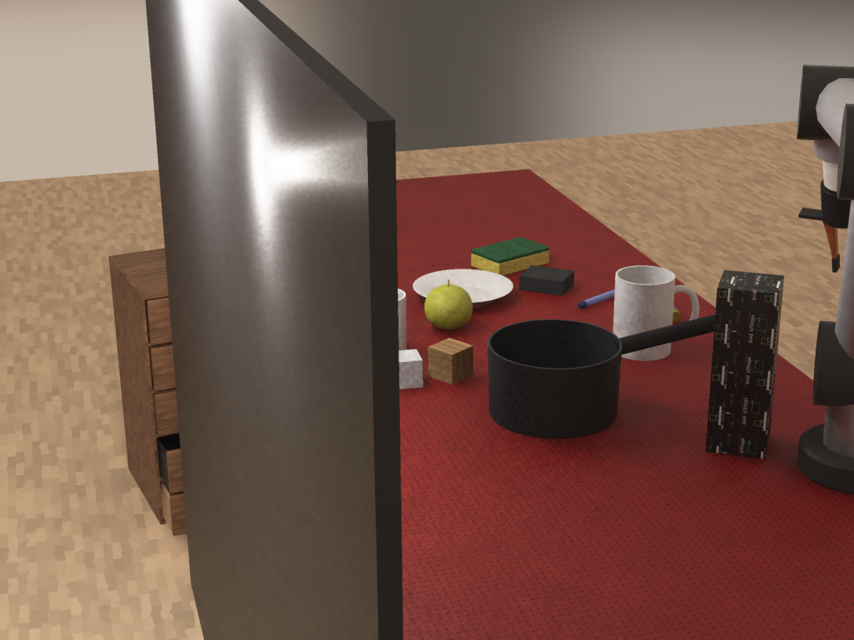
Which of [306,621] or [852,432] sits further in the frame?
[852,432]

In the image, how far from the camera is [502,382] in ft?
5.772

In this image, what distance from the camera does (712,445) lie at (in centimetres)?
170.8

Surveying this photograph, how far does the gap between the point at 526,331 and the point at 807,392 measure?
0.382 m

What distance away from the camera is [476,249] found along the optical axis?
235.4 centimetres

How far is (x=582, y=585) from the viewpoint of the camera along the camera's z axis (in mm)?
1434

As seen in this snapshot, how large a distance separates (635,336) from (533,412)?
176 millimetres

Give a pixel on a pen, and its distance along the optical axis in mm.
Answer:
(596, 299), 2191 mm

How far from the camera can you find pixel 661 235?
17.674 ft

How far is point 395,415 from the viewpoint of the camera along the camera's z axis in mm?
1038

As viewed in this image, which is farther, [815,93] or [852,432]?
[815,93]

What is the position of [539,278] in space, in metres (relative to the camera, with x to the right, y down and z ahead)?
(0.177, -0.066, 2.236)

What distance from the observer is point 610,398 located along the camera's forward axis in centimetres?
176.8

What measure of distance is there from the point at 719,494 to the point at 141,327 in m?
1.850

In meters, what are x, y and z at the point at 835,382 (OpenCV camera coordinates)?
(0.457, 0.070, 1.581)

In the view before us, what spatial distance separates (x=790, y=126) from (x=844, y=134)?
578.7 cm

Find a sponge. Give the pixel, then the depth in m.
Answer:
(509, 256), 2.322 m

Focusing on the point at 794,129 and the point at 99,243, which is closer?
the point at 99,243

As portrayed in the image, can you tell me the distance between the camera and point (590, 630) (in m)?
1.359
